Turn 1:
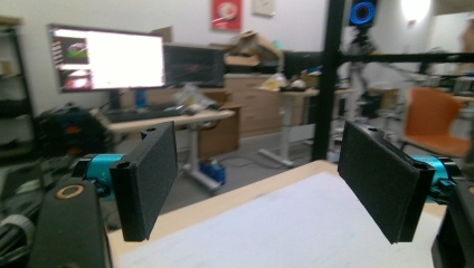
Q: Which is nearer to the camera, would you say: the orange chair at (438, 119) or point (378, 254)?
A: point (378, 254)
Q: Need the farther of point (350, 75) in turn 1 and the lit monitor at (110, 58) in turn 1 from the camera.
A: point (350, 75) in turn 1
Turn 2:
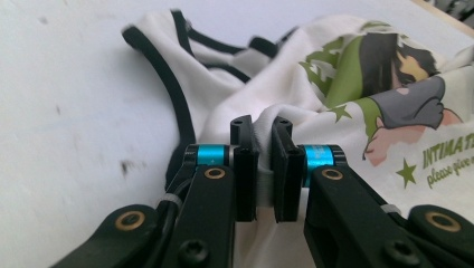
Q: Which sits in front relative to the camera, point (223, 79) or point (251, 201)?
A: point (251, 201)
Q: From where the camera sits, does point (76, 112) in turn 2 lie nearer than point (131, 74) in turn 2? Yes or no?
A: yes
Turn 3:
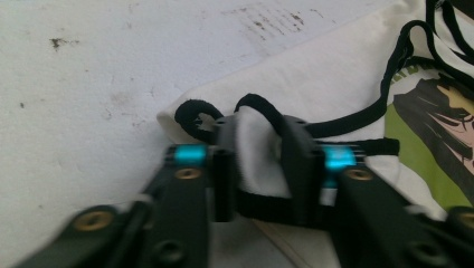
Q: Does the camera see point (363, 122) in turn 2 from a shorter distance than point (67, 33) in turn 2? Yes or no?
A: yes
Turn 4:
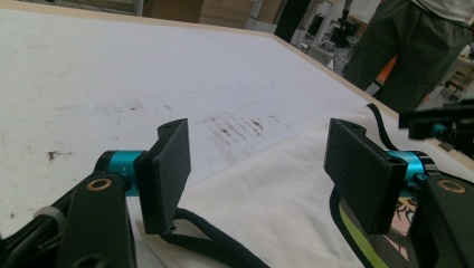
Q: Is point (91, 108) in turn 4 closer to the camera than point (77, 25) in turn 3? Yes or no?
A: no
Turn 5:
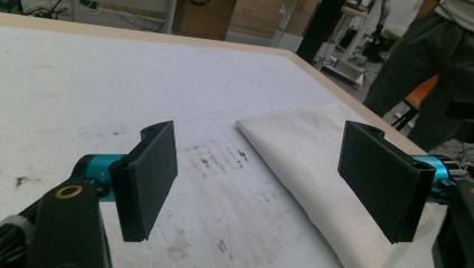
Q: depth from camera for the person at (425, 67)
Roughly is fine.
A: 3 feet
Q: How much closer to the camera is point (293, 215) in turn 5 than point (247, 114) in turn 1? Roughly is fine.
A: 10 feet
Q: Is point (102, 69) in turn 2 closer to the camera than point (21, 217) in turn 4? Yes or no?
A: no
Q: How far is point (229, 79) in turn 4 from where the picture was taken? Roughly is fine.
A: 1 foot
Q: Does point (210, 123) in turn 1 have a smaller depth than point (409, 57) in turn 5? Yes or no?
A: no
